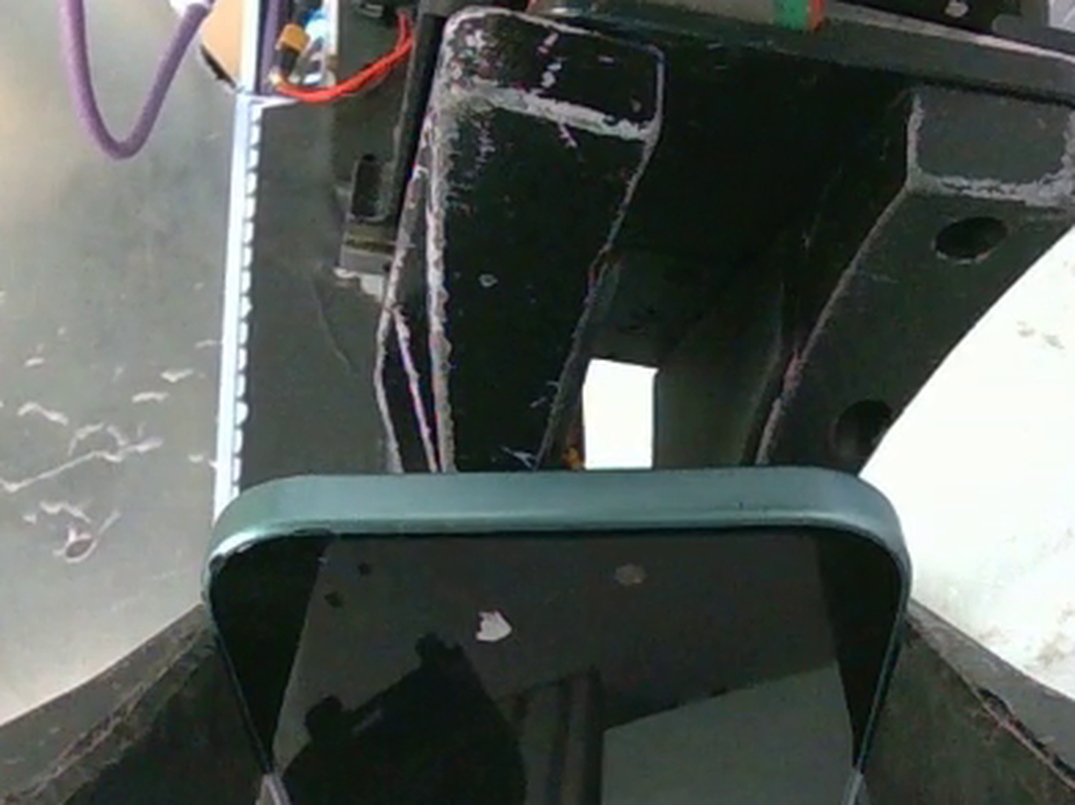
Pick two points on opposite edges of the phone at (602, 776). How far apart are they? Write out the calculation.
Physical span ≈ 6.7 cm
Edge pixels: (269, 784), (857, 770)
Span in pixels = √((857 - 269)² + (784 - 770)²) = 588 px
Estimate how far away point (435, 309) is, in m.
0.13
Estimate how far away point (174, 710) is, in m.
0.11
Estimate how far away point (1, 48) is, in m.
0.54
